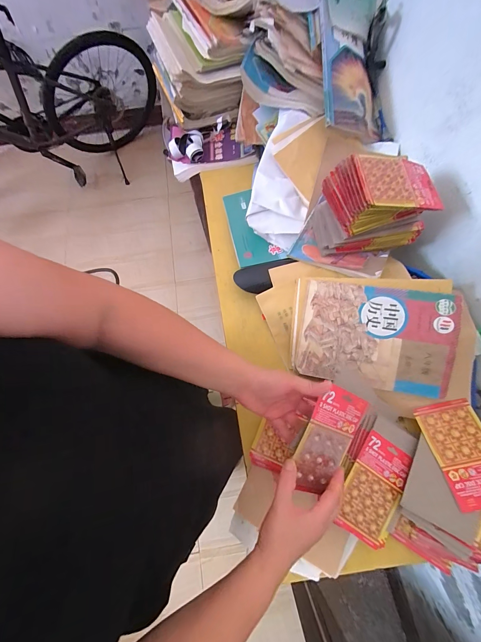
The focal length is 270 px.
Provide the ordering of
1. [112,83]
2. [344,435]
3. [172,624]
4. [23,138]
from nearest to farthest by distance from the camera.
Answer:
[172,624] < [344,435] < [23,138] < [112,83]

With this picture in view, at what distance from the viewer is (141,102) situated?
1.747 m

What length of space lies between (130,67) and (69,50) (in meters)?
0.331

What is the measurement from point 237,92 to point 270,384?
2.539 ft

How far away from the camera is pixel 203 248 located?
1.537m

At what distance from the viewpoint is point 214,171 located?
2.488ft

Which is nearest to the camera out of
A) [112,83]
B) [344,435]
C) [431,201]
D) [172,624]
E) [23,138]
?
[172,624]

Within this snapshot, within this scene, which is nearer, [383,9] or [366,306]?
[366,306]

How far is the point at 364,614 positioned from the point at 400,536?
951mm

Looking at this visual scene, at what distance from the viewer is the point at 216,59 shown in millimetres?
685

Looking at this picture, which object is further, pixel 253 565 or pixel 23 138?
pixel 23 138

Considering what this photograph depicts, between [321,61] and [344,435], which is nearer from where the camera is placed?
[344,435]

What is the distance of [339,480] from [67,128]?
259.6 centimetres

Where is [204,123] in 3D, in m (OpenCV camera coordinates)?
(-0.097, -0.535, 0.744)

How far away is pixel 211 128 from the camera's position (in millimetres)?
757

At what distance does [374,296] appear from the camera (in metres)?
0.505

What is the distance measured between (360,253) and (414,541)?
50.9 centimetres

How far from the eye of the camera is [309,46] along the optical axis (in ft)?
1.992

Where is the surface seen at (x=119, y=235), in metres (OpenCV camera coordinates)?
(-0.736, -0.518, 1.671)

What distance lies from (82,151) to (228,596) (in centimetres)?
220.9

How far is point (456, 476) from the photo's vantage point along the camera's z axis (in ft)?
1.393

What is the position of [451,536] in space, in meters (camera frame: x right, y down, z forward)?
(0.311, 0.318, 0.404)

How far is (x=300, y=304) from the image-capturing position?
0.551 m
